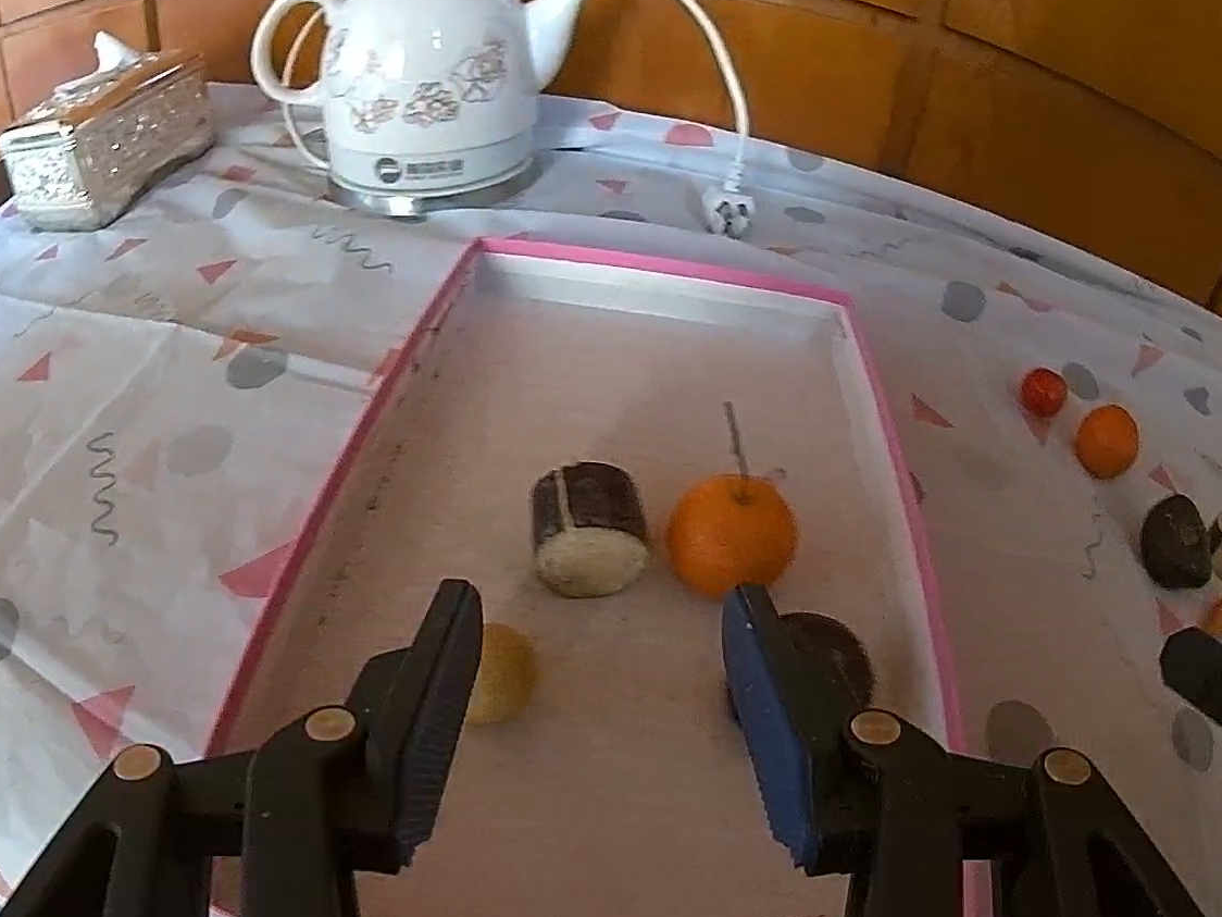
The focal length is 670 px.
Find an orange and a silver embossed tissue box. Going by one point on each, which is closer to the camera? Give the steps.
Orange: pixel (734, 533), depth: about 19.1 cm
Silver embossed tissue box: pixel (112, 131), depth: about 36.6 cm
Depths: 19.1 < 36.6
Closer to the camera: orange
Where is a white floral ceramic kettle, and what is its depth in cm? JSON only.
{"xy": [438, 61], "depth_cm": 34.2}
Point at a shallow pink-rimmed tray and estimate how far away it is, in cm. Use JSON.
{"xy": [601, 871], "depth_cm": 14.0}
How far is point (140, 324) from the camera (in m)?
0.295
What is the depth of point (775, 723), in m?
0.082
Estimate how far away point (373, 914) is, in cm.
12.4
